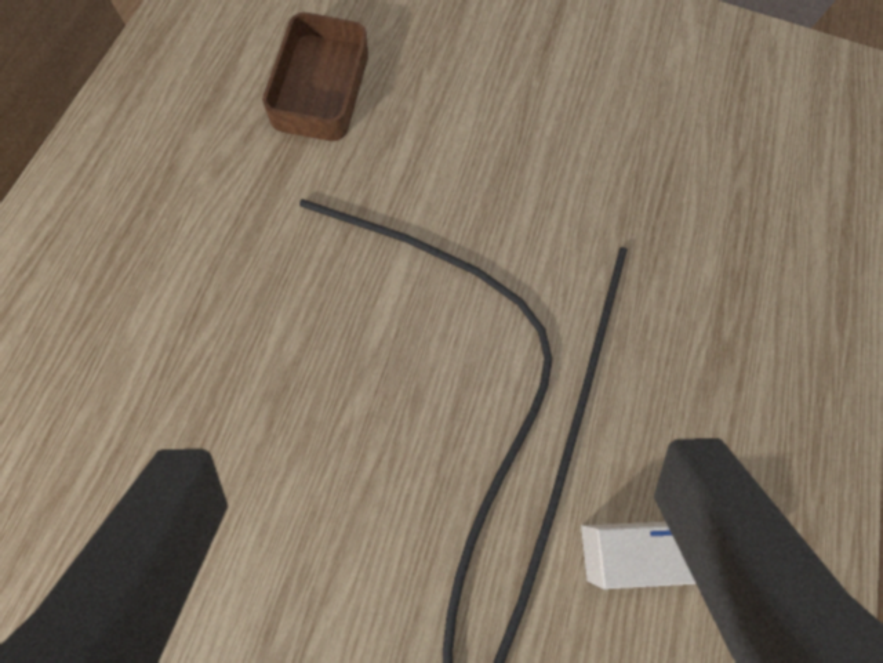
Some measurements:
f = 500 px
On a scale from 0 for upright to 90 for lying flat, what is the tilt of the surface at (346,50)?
89°.
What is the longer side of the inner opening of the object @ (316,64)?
7.7 cm.
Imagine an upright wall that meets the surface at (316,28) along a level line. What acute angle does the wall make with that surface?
1°.
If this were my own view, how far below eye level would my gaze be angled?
72°.
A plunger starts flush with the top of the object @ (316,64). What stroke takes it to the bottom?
1.5 cm.
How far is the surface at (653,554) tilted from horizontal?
0°.
